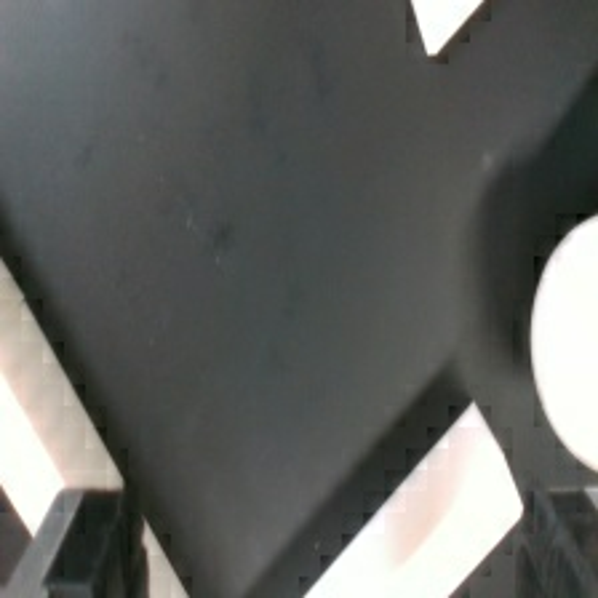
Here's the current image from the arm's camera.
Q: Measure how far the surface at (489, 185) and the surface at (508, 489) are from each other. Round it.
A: ~3 inches
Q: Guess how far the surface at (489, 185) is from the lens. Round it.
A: ~8 inches
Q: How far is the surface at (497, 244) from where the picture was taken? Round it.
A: ~8 inches
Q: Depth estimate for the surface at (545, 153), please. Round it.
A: ~7 inches
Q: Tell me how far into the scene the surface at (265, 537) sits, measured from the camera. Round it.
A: ~8 inches
